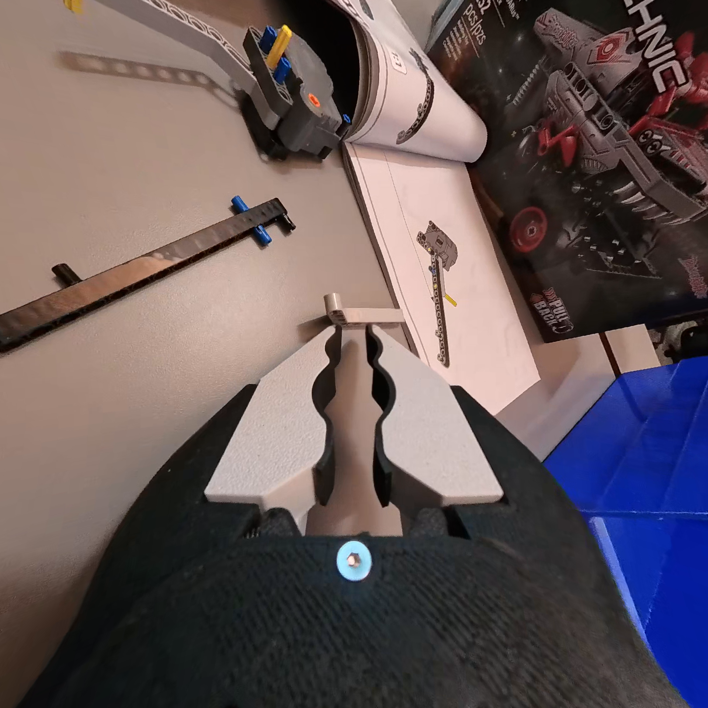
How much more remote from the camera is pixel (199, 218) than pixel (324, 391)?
1.2 in.
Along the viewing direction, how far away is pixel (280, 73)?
5.3 in.
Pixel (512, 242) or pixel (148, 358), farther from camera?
Pixel (512, 242).
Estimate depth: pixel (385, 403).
3.9 in.
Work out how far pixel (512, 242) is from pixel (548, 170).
2.1 in.
